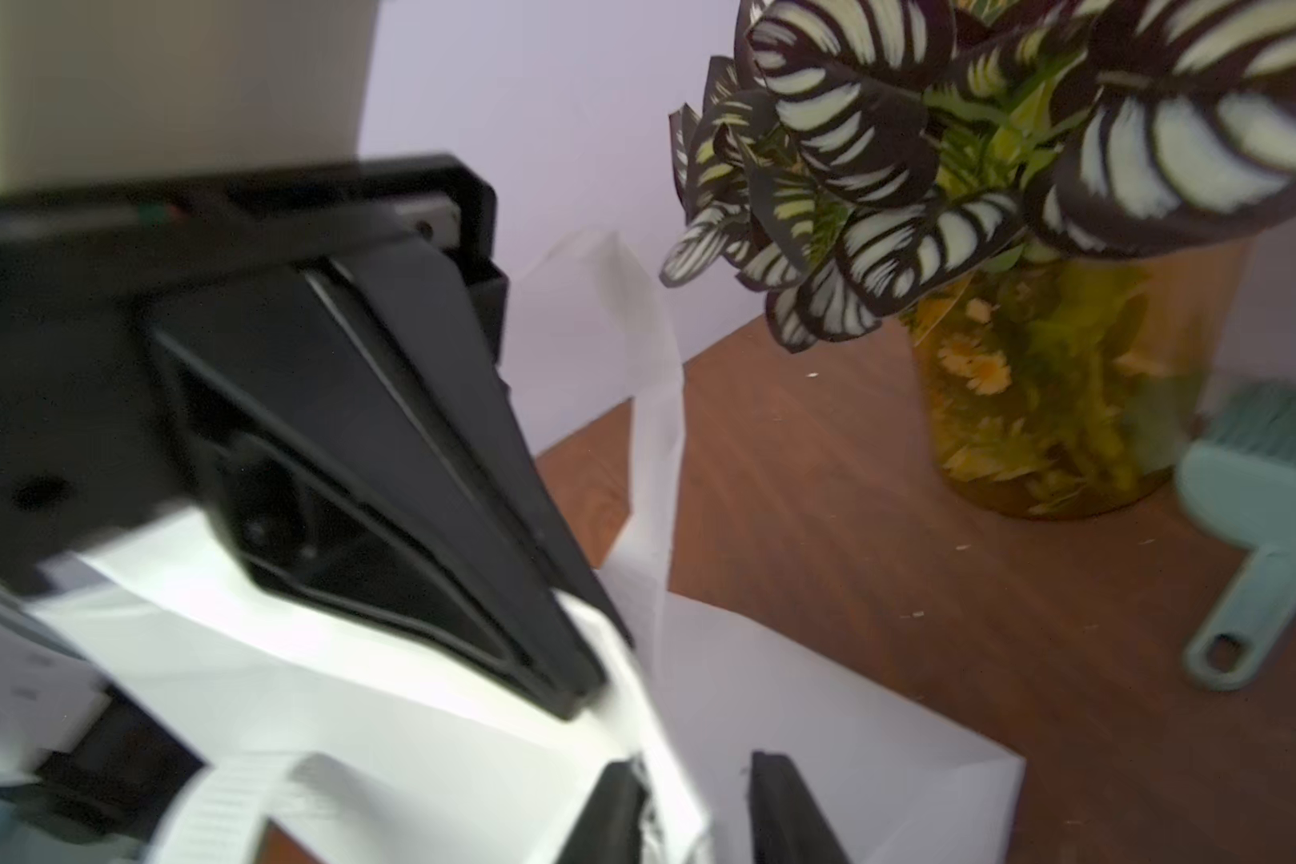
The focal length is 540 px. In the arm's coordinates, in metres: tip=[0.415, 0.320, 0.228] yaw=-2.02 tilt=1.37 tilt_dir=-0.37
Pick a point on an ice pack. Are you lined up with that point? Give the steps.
Ice pack: at (673, 799)
Going straight down, the gripper lands at: (678, 791)
Error right in the image ~ 0.006 m
Error up in the image ~ -0.008 m
Image right, in the arm's axes = (cos(yaw), sin(yaw)) = (cos(-2.02), sin(-2.02)) = (-0.434, -0.901)
Image up, in the arm's axes = (-sin(yaw), cos(yaw)) = (0.901, -0.434)
Move = error right * image right + error up * image up = 0.006 * (-0.434, -0.901) + (-0.008) * (0.901, -0.434) = (-0.010, -0.002) m
Target = tip + move = (0.415, 0.320) + (-0.010, -0.002) = (0.405, 0.318) m
Length of the move = sqrt((-0.010)**2 + (-0.002)**2) = 0.010 m
Lined up (within 0.02 m)? 0.010 < 0.02, so yes
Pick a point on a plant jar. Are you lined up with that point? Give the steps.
Plant jar: at (1048, 399)
Going straight down, the gripper lands at: (678, 791)
Error right in the image ~ 0.162 m
Error up in the image ~ 0.206 m
Image right, in the arm's axes = (cos(yaw), sin(yaw)) = (cos(-2.02), sin(-2.02)) = (-0.434, -0.901)
Image up, in the arm's axes = (-sin(yaw), cos(yaw)) = (0.901, -0.434)
Move = error right * image right + error up * image up = 0.162 * (-0.434, -0.901) + 0.206 * (0.901, -0.434) = (0.115, -0.235) m
Target = tip + move = (0.415, 0.320) + (0.115, -0.235) = (0.530, 0.085) m
Length of the move = sqrt(0.115**2 + (-0.235)**2) = 0.262 m
Lined up (within 0.02 m)? 0.262 >= 0.02, so no
